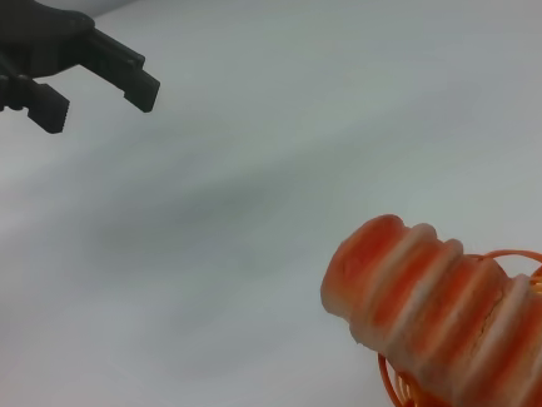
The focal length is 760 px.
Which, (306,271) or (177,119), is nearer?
(306,271)

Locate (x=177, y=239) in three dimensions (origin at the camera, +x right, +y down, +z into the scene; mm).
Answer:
(-67, 26, 540)

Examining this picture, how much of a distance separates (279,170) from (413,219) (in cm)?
12.2

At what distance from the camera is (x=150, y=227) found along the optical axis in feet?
1.836

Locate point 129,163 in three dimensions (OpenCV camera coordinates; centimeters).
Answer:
(-11.8, -3.4, 63.4)

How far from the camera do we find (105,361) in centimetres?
46.8

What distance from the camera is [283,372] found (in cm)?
42.5

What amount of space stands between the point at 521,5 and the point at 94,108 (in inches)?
15.86

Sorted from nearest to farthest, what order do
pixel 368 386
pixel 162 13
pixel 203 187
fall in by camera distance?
pixel 368 386 → pixel 203 187 → pixel 162 13

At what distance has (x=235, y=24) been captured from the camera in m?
0.792

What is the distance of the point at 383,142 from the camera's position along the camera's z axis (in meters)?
0.558

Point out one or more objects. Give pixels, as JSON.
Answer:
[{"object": "bread", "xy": [476, 331]}]

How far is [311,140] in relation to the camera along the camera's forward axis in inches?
23.05

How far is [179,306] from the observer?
0.489 metres

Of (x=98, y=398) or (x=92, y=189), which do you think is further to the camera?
(x=92, y=189)

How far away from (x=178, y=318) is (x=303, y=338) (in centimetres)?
8.7

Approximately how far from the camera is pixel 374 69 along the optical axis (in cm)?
64.3

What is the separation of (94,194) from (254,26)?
0.879ft
